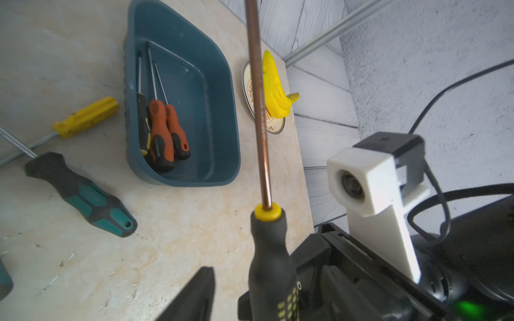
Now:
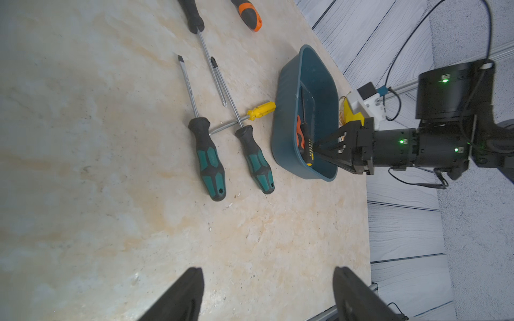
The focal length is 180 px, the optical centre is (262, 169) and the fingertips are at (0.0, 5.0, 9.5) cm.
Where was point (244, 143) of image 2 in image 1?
[51, 181]
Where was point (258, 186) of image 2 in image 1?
[107, 231]
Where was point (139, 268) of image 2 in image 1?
out of view
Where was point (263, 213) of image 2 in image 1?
[136, 257]
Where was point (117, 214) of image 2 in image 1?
out of view
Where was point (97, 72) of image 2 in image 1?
out of view
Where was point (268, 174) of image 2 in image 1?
[111, 213]
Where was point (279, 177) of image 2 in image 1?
[159, 197]
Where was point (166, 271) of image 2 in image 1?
out of view
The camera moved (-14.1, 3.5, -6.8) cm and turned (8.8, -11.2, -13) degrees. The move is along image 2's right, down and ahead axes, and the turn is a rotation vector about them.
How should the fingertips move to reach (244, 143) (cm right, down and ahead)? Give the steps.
Same point in image 1: (51, 181)
Lens distortion: small
With the camera's turn undone = (51, 181) rotated by (-8.8, 11.2, 13) degrees = (118, 168)
Parallax in x = 118 - 244 = -126 px
Pixels from centre = 118 - 262 = -144 px
Depth = (focal length * move right - pixels from centre * move ahead) / parallax = (180 * (-14.1) - (-144) * (-6.8)) / (-126) = (-2538 - 979.2) / (-126) = -3517.2 / (-126) = 27.9 cm
Right of the camera ~ -2.7 cm
Down from the camera ~ -3.8 cm
Offset = (right, down, depth) - fingertips = (-2.7, -3.8, 27.9) - (0.0, 5.0, 9.5) = (-2.7, -8.8, 18.4) cm
If I closed now, would that point be between the fingertips? no
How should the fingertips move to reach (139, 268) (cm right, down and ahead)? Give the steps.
Same point in image 1: out of view, so can't triangulate
Depth by eye ~ 17.9 cm
Right of the camera ~ -12.3 cm
Down from the camera ~ 9.2 cm
Offset = (right, down, depth) - fingertips = (-12.3, 9.2, 17.9) - (0.0, 5.0, 9.5) = (-12.3, 4.2, 8.4) cm
If I closed now, would that point be between the fingertips? no
